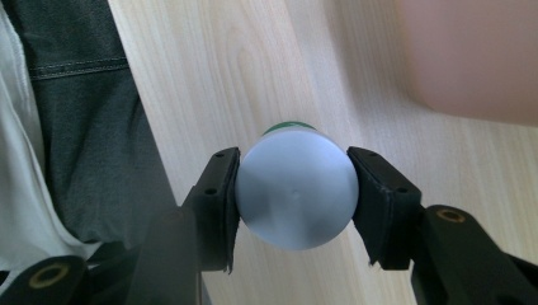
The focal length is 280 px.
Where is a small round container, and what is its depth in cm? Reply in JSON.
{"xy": [296, 181], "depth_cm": 8.3}
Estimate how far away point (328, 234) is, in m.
0.085
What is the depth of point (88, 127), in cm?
25.5
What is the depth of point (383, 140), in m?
0.170
